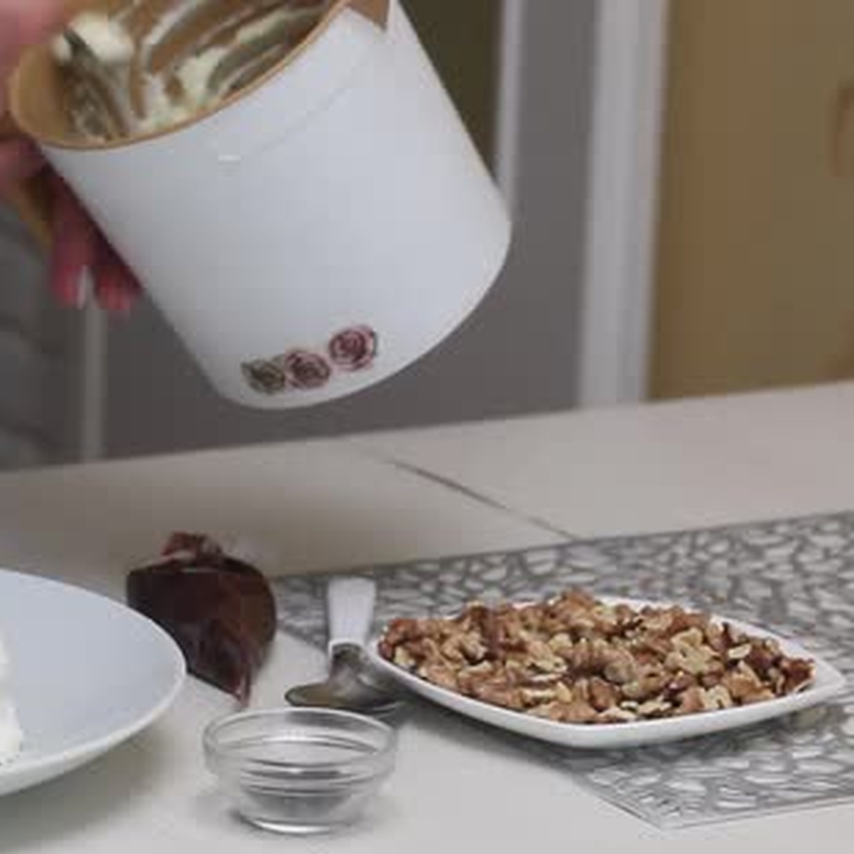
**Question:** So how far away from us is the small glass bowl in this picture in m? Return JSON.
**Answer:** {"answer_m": 1.43}

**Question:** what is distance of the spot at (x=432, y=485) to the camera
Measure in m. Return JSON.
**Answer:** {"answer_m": 1.92}

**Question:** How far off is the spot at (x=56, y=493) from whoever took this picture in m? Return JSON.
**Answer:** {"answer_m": 1.91}

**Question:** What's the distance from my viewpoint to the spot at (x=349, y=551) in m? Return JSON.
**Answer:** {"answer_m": 1.80}

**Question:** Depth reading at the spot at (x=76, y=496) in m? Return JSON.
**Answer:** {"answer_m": 1.91}

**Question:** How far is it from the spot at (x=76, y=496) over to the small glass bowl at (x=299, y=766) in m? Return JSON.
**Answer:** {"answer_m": 0.49}

